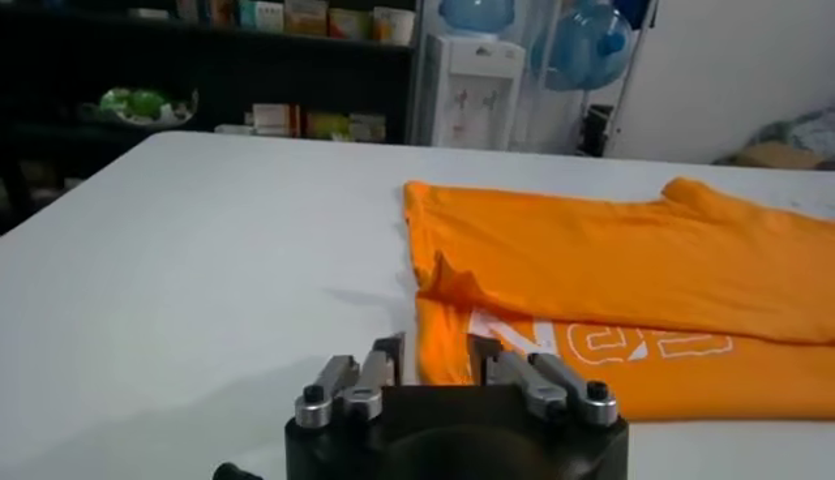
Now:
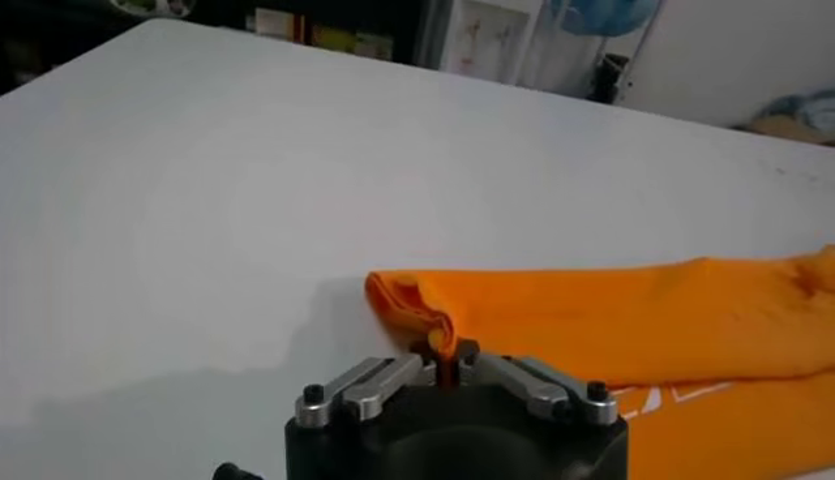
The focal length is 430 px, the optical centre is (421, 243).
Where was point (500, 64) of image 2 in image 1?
[490, 127]
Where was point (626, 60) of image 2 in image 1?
[611, 108]
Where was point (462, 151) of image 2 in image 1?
hidden
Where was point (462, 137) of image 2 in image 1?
hidden
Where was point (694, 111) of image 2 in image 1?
[685, 147]
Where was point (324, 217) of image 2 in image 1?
[338, 319]
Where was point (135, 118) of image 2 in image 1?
[139, 234]
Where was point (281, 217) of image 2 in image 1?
[293, 325]
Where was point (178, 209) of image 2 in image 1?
[184, 331]
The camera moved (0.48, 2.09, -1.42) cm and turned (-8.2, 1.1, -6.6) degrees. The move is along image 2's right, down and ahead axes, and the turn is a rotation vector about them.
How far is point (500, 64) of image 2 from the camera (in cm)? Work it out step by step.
Match in image 1: (490, 127)
Lens distortion: small
Without the rotation = (490, 127) rotated by (8.2, -1.1, 6.6) degrees = (502, 67)
Parallax in y = 67 − 64 = 3 px, too small to triangulate
Estimated depth ≈ 153.8 cm
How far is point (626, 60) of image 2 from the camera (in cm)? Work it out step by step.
Match in image 1: (611, 108)
Lens distortion: small
Without the rotation = (611, 108) rotated by (8.2, -1.1, 6.6) degrees = (630, 62)
Parallax in x = 630 − 626 = 4 px, too small to triangulate
Estimated depth ≈ 179.8 cm
